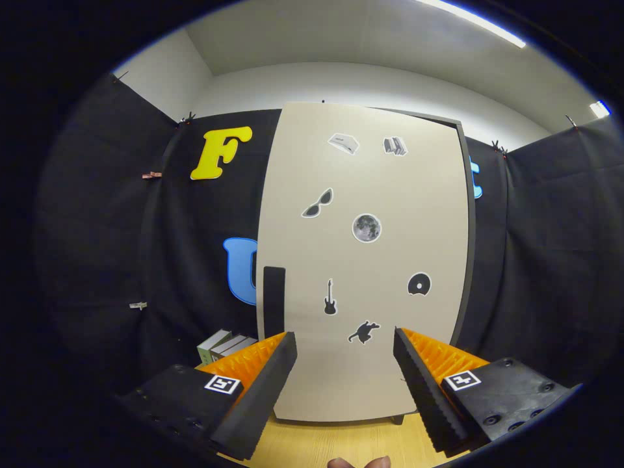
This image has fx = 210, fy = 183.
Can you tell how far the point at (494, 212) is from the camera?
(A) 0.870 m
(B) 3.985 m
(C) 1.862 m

(A) 0.870 m

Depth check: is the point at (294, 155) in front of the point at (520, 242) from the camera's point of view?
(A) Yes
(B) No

(A) Yes

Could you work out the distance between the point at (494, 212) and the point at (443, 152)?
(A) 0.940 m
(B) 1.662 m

(A) 0.940 m

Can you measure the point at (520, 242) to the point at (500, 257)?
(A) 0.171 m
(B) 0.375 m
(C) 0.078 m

(A) 0.171 m

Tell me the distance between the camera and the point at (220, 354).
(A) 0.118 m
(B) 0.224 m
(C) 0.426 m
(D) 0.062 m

(C) 0.426 m

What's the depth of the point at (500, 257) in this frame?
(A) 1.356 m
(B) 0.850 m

(B) 0.850 m

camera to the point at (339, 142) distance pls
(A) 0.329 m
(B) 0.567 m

(A) 0.329 m

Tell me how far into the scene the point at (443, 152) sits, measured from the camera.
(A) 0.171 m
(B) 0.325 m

(B) 0.325 m

